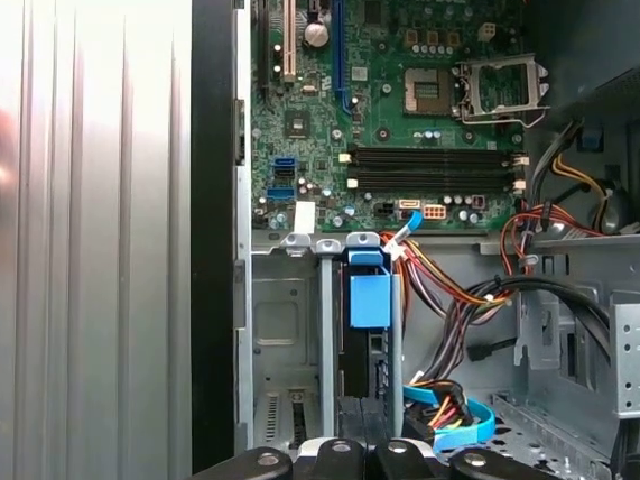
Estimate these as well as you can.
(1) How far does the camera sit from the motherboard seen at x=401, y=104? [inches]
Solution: Close to 14.6 inches.
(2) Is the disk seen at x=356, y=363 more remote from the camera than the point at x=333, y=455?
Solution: Yes.
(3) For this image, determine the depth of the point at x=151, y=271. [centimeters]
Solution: 37.0 centimeters from the camera.
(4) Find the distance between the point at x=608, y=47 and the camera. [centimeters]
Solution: It's roughly 28.9 centimeters from the lens.
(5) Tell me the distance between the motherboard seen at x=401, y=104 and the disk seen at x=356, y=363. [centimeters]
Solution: I'd say 23.5 centimeters.
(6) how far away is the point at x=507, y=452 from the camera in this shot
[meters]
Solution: Somewhere near 0.280 meters.
